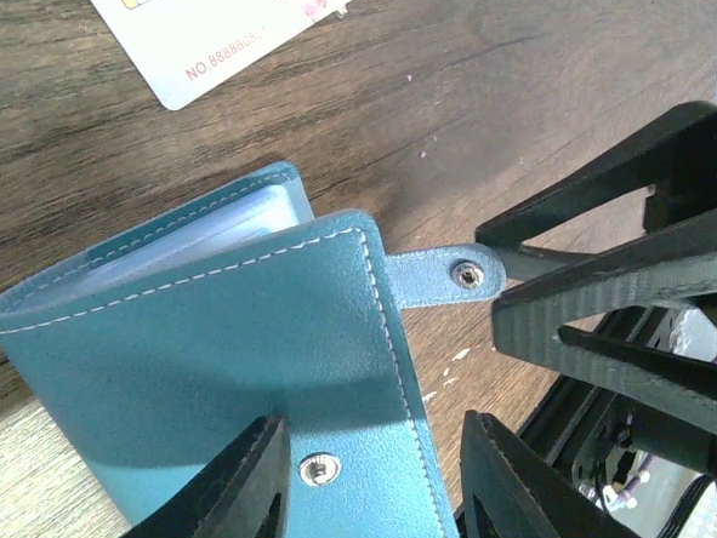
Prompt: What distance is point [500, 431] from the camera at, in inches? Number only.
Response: 3.2

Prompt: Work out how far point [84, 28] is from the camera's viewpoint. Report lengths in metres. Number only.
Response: 0.101

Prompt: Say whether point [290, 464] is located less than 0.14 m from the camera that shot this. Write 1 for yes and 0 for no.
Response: 1

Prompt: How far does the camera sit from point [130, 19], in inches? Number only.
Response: 4.2

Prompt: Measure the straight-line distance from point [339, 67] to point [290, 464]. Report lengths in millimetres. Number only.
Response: 113

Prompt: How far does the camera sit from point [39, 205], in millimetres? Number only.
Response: 101

